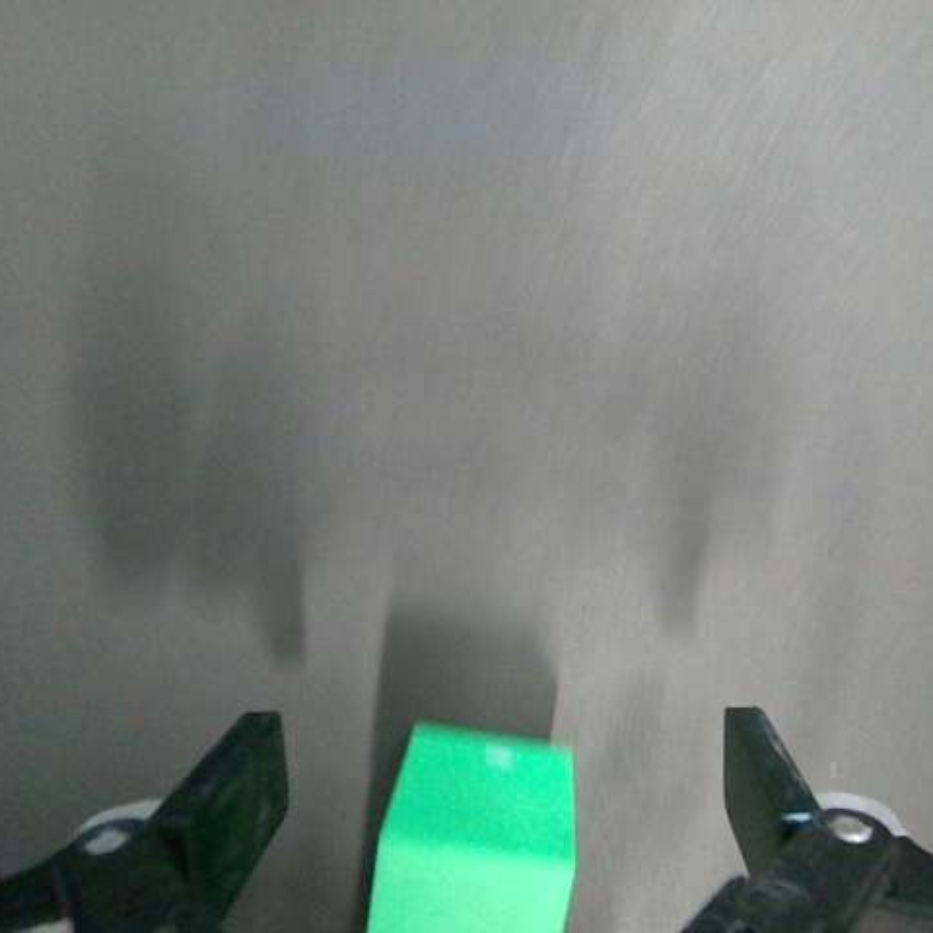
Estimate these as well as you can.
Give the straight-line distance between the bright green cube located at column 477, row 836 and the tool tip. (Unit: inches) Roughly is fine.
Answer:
About 1 inch straight-line.
